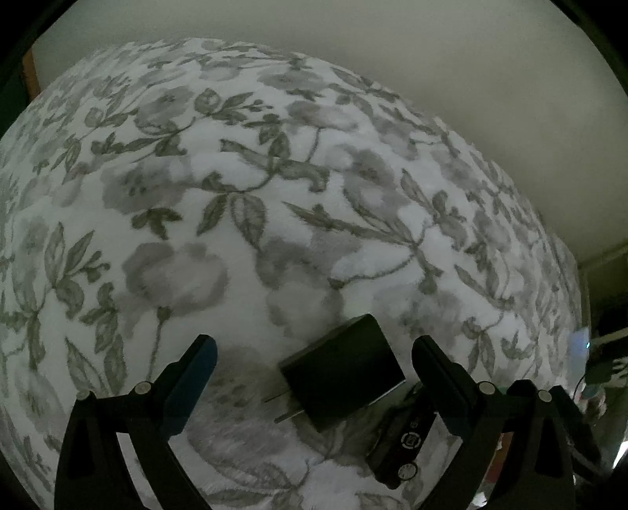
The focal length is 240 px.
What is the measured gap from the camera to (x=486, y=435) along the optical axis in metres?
0.042

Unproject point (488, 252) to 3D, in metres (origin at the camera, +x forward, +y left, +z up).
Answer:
(0.189, -0.170, 0.016)

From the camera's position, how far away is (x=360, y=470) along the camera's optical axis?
0.365 feet

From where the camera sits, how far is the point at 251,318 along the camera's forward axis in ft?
0.418

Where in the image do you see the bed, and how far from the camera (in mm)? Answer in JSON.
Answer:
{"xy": [243, 203], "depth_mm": 140}

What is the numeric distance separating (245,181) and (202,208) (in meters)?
0.033

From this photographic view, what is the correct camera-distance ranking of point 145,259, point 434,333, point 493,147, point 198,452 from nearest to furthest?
point 198,452 → point 145,259 → point 434,333 → point 493,147

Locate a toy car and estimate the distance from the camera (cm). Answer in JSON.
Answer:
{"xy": [404, 439], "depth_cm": 9.9}

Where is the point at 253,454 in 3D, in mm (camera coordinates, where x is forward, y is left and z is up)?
(103, 33, -103)

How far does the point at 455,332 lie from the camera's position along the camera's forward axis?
15.5cm

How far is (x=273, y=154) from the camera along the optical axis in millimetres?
164

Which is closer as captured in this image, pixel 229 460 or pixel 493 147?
pixel 229 460

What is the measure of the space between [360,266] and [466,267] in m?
0.106

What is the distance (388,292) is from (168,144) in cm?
19.8

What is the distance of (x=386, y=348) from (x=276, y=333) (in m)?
0.059

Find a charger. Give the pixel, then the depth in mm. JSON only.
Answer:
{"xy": [341, 370], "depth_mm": 104}

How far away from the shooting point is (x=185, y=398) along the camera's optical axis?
72 millimetres

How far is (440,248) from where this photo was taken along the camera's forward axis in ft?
0.567

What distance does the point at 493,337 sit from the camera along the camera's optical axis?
0.535 ft

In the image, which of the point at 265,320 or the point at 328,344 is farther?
the point at 265,320
